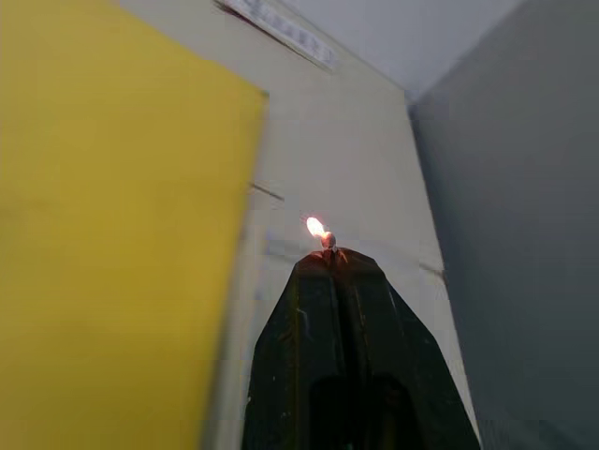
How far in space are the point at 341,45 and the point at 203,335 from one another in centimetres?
55.1

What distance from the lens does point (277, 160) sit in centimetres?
33.7

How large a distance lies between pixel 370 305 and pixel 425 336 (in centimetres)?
1.1

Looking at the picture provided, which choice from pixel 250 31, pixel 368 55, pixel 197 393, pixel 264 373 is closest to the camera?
pixel 264 373

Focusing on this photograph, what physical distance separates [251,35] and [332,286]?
451mm

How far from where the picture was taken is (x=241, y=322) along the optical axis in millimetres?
210

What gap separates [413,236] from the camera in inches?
15.97

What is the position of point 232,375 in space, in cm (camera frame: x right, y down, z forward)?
(-3.5, 8.0, 19.2)

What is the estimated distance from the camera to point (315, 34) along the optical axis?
1.865 feet

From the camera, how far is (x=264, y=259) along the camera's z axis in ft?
0.815

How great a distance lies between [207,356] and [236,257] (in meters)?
0.067

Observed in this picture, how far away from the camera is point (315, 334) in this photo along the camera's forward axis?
63 mm

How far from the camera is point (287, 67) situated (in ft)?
1.489

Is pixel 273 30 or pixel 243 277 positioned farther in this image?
pixel 273 30

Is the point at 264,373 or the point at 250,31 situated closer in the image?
the point at 264,373

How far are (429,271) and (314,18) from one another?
16.99 inches

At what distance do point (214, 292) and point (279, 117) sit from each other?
0.731ft

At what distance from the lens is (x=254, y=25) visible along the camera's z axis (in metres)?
0.467

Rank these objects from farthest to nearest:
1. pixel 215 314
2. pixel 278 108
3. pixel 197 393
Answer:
1. pixel 278 108
2. pixel 215 314
3. pixel 197 393

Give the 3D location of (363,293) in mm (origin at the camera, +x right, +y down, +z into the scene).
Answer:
(13, 14, 72)

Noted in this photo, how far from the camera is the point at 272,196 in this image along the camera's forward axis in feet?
0.997

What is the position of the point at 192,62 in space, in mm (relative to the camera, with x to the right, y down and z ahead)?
(-95, -143, 325)

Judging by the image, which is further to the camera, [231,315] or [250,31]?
[250,31]
